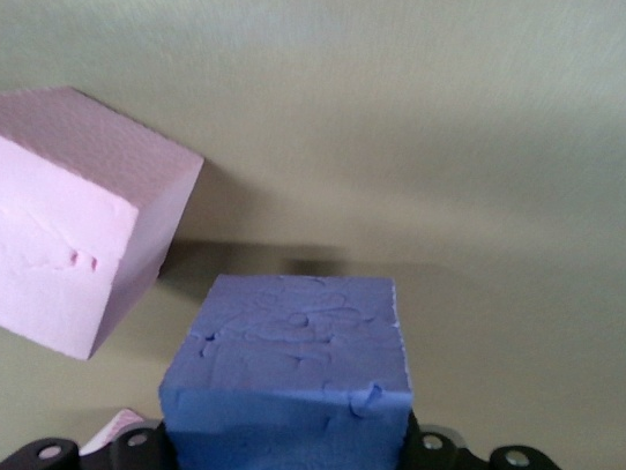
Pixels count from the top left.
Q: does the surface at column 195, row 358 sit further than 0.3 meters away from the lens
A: no
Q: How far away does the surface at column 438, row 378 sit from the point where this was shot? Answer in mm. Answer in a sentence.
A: From the viewpoint of this photo, the surface at column 438, row 378 is 212 millimeters away.
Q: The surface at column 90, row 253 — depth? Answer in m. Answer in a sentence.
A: Seen from the camera, the surface at column 90, row 253 lies at a depth of 0.134 meters.
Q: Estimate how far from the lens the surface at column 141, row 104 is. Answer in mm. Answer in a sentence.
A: Along the camera's viewing axis, the surface at column 141, row 104 is 176 millimeters out.
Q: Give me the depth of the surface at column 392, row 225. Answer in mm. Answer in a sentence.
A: The estimated depth of the surface at column 392, row 225 from the camera is 185 millimeters.
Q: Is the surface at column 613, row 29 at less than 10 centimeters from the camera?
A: no
